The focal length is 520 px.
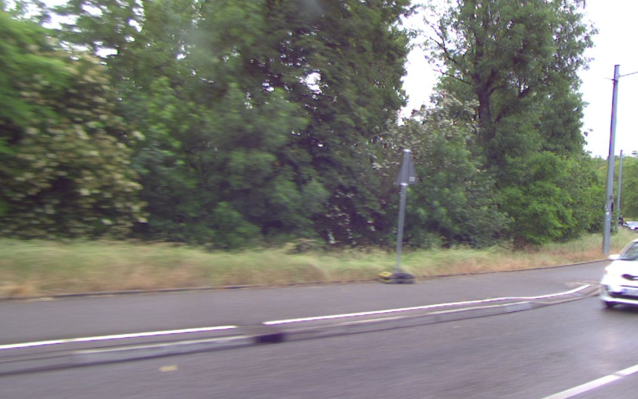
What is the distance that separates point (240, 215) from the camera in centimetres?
1469

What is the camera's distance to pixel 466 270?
46.6ft

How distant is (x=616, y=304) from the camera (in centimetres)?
1040

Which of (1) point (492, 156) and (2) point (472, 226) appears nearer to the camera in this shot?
(2) point (472, 226)

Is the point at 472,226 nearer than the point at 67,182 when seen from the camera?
No

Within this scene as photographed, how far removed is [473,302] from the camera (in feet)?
30.9

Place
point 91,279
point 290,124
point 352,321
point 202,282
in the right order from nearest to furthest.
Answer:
point 352,321 < point 91,279 < point 202,282 < point 290,124

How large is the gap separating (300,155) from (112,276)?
7810 mm

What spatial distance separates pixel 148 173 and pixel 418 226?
9.09m

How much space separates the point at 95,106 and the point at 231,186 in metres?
4.05

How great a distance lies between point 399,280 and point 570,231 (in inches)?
1076

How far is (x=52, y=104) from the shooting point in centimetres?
1275

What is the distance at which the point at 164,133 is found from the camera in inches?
554

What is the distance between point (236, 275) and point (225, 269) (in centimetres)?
24

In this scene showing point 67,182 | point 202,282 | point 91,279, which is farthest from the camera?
point 67,182

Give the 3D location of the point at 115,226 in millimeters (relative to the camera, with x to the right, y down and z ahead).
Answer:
(-4944, 634, 12930)

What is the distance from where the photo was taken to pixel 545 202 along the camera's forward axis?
83.3 feet

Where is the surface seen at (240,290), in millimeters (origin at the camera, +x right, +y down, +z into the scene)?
(-1379, 1541, 9218)

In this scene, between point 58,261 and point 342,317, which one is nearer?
point 342,317

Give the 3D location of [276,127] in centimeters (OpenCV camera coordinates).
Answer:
(-112, -184, 1421)

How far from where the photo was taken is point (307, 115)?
16065 millimetres

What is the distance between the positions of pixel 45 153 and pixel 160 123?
2970mm

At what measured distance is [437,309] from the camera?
8.75m
